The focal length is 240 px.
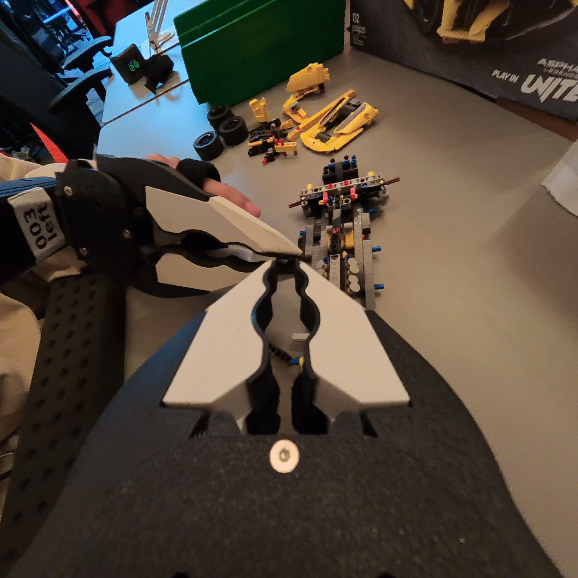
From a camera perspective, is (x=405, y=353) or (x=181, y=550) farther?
(x=405, y=353)

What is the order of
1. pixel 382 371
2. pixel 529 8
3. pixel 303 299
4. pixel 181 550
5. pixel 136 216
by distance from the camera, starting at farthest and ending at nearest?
pixel 529 8, pixel 136 216, pixel 303 299, pixel 382 371, pixel 181 550

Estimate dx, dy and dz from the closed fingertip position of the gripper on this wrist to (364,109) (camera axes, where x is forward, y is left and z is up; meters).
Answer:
(0.165, -0.099, 0.220)

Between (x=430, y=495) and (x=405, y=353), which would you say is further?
(x=405, y=353)

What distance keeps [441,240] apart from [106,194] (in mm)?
265

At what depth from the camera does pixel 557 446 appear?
0.14 meters

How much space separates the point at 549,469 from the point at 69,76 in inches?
187.78

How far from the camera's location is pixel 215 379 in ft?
0.23

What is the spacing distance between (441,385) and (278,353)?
6.10 inches

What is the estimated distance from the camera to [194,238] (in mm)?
179

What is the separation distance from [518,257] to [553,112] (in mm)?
184

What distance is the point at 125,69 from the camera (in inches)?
25.88

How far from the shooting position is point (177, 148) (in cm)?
44.2

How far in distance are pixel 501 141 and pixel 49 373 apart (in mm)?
531

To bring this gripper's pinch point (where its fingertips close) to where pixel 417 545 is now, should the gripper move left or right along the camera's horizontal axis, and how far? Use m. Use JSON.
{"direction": "right", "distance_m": 0.021}

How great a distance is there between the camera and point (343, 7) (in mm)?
391

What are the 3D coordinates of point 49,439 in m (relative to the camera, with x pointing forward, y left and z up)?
(0.213, 0.210, -0.132)

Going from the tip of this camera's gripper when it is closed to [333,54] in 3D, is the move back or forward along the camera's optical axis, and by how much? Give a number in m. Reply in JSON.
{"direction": "forward", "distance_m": 0.292}

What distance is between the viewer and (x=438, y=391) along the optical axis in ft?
0.22

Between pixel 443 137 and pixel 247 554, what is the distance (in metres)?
0.38

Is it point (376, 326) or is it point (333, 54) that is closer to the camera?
point (376, 326)

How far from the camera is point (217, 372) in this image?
71mm

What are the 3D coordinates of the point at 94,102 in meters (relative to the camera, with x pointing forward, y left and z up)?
(2.682, 2.156, 2.060)

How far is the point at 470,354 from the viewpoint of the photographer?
0.18m

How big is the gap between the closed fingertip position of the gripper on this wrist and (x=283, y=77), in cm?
47.9

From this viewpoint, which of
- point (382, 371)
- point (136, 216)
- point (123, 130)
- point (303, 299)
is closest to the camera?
point (382, 371)

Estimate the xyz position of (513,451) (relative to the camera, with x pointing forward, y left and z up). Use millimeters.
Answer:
(148, -137, -99)
